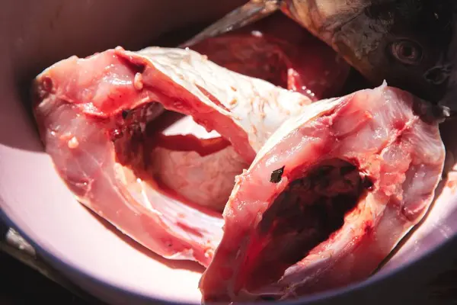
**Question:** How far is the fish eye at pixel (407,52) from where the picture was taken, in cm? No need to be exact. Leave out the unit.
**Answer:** 35

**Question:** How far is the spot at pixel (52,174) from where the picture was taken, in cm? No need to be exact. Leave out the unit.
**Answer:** 35

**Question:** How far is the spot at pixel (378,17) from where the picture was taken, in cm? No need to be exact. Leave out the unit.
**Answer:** 35

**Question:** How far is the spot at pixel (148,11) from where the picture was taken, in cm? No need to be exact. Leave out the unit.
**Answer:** 43

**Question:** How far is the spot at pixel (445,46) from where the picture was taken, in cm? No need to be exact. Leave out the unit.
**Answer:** 34

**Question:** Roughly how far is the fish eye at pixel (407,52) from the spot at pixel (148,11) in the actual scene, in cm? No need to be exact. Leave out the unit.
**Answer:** 16

